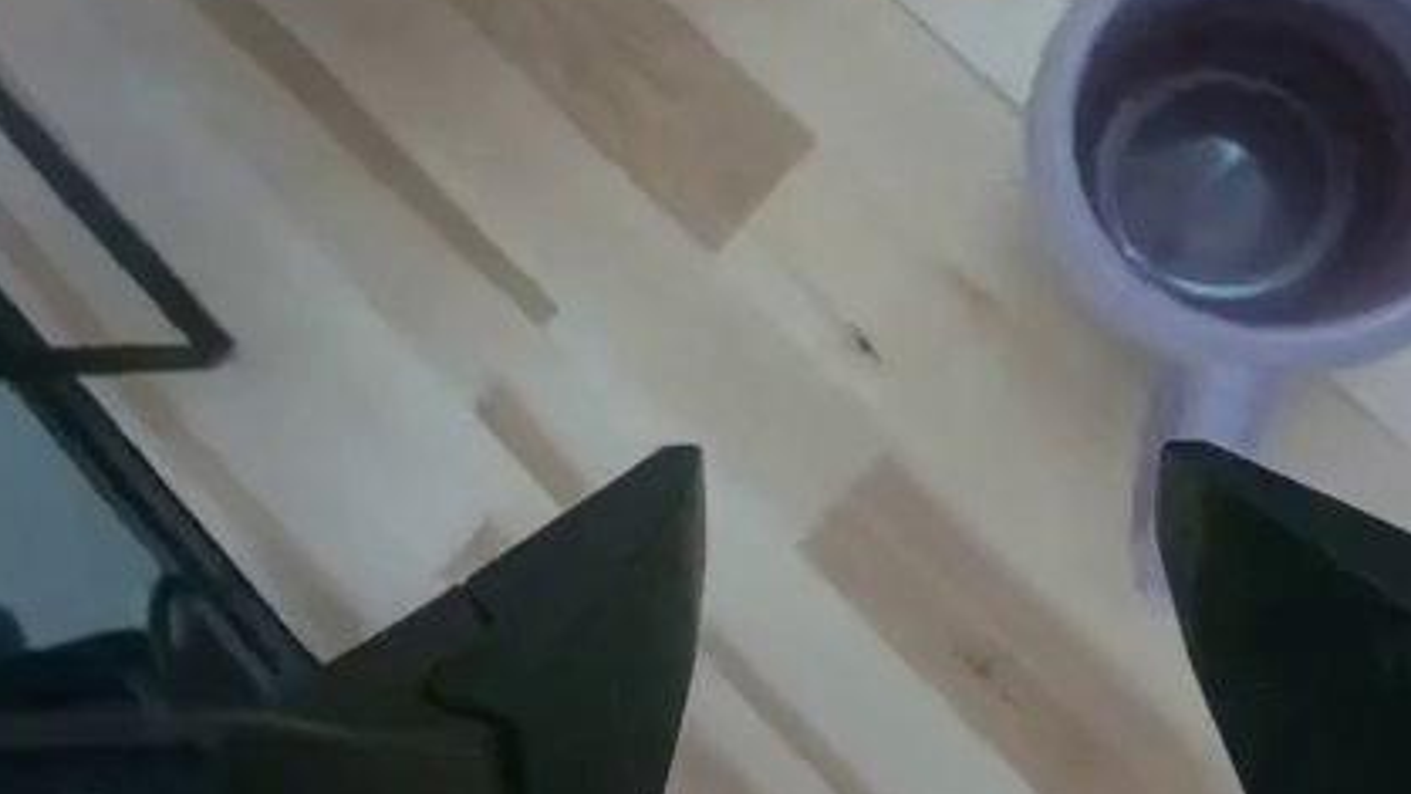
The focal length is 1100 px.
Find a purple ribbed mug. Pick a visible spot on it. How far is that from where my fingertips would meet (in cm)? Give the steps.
Where the fingertips would meet: pixel (935, 478), depth ≈ 10.9 cm
Purple ribbed mug: pixel (1291, 103), depth ≈ 27.9 cm
Ahead = object depth - fingertip depth = 27.9 - 10.9 = 17.0 cm
Right of the fingertips ≈ 10.8 cm
Down from the fingertips ≈ -6.7 cm
Total distance = √(ahead² + right² + down²) = √(17.0² + 10.8² + (-6.7)²) = 21.2 cm
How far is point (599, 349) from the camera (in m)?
0.33
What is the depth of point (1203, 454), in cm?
10.1
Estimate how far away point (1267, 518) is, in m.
0.09
